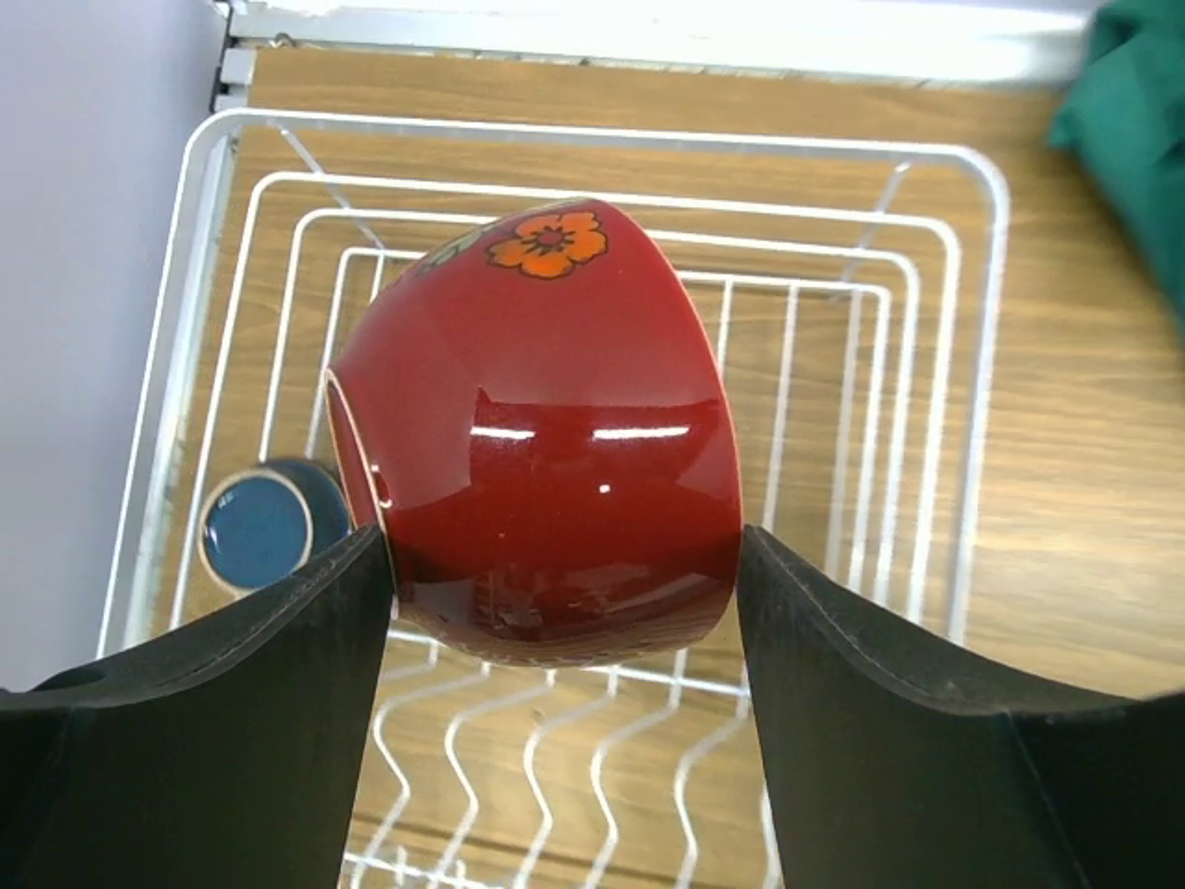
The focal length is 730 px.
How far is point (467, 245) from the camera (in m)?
0.155
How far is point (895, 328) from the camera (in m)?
0.357
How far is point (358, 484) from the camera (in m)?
0.146
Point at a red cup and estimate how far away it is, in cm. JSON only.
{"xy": [532, 425], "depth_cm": 12.9}
